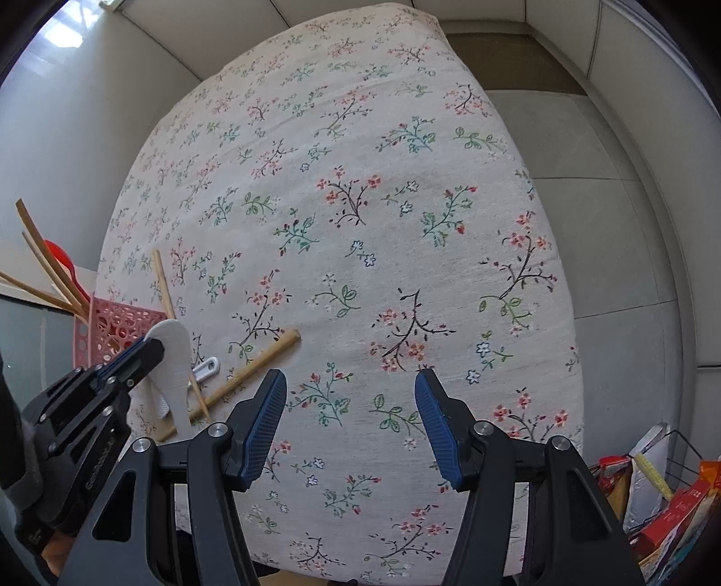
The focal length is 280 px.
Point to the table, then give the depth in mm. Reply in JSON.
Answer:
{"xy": [361, 203], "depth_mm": 204}

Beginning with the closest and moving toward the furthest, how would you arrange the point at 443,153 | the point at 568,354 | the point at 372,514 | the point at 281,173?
the point at 568,354, the point at 372,514, the point at 443,153, the point at 281,173

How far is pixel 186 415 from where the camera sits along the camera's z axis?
180 mm

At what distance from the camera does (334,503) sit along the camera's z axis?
0.576ft

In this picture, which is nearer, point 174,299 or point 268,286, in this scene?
point 268,286

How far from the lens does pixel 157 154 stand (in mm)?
368

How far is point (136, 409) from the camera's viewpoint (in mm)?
270

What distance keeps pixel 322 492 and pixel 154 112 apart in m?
1.007

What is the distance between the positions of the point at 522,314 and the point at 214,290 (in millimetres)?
258

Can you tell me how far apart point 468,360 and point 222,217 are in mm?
262

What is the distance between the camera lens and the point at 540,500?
0.050 m

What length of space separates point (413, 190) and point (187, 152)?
36.1cm

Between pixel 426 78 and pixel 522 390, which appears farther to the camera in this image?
pixel 426 78

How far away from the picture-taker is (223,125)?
0.302 metres

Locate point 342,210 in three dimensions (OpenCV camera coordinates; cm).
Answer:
(-0.7, -7.4, 20.9)

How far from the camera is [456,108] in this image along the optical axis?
18.8 centimetres

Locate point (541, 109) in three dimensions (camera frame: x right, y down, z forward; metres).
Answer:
(0.495, -0.510, 0.455)

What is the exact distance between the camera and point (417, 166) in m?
0.192
